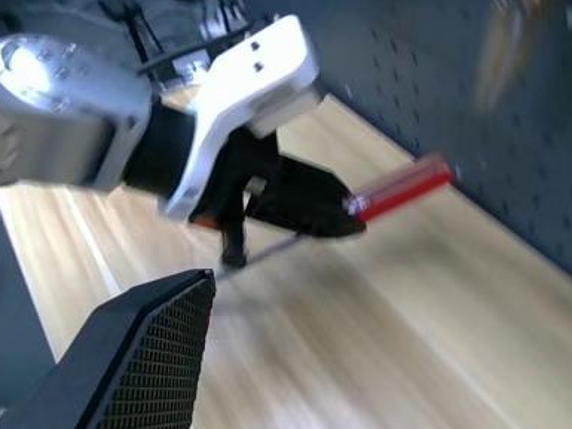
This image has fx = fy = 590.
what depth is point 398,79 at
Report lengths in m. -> 0.453 meters.
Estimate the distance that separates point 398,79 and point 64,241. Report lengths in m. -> 0.285 meters.
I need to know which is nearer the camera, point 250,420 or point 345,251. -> Point 250,420.
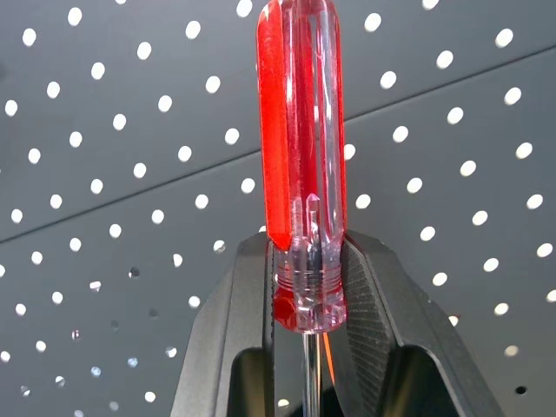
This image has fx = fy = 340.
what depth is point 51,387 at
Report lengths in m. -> 0.206 meters.
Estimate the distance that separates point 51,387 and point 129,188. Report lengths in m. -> 0.139 meters.
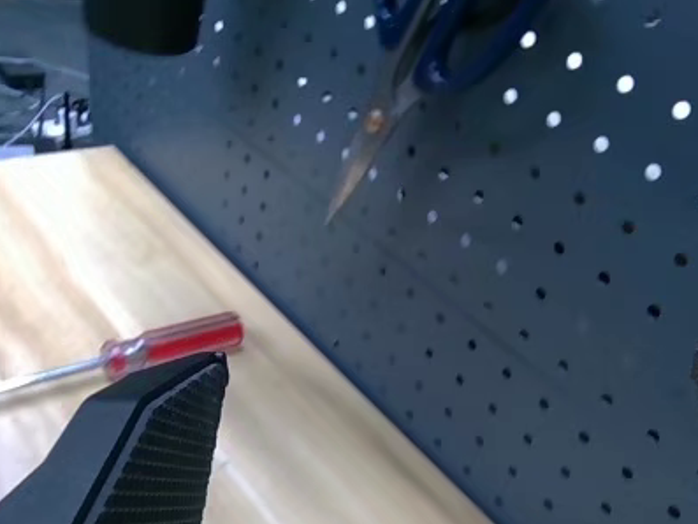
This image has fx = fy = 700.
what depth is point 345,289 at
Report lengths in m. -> 0.436 meters.
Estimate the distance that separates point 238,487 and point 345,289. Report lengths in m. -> 0.139 meters.
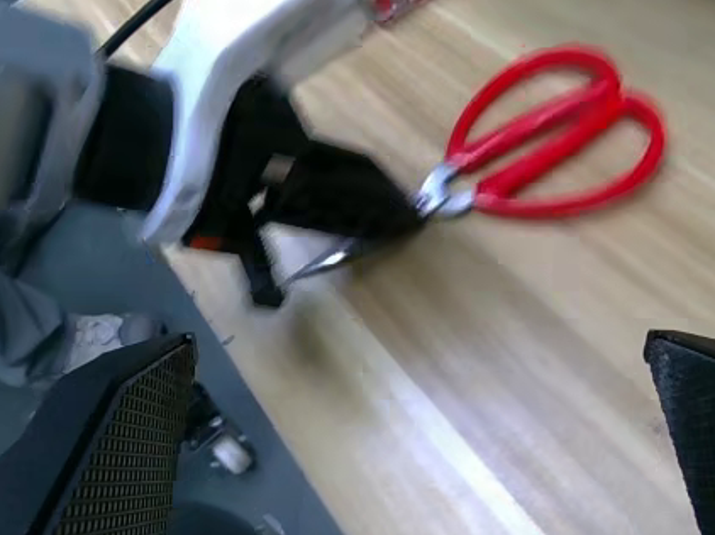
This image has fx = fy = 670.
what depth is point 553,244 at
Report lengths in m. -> 0.271 meters.
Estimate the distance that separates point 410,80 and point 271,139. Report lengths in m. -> 0.145 meters.
